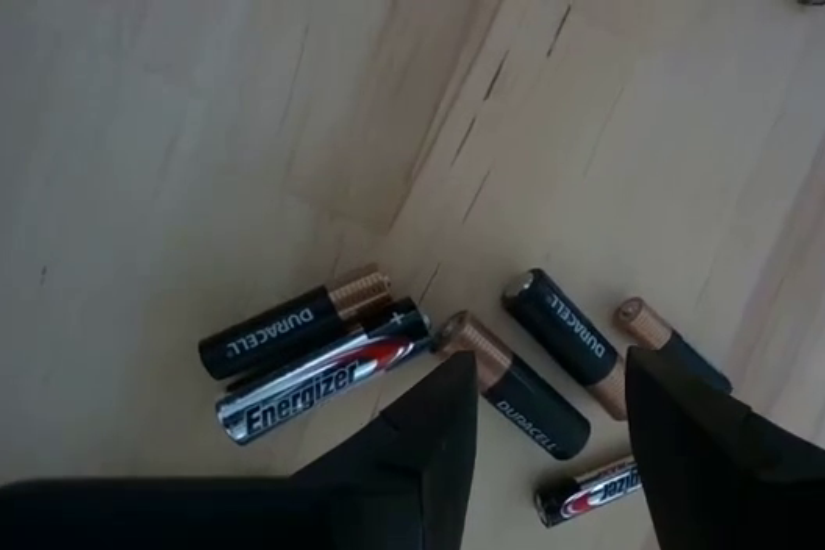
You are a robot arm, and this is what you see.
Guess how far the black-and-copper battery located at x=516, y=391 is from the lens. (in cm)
12.9 cm

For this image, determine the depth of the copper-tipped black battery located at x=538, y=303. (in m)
0.129 m

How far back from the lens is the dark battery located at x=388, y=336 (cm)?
11.8 cm

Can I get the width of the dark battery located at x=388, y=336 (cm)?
1.1 cm

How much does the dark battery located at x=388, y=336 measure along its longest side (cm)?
5.0 cm

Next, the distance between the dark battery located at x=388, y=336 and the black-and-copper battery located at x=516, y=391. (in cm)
3.5 cm

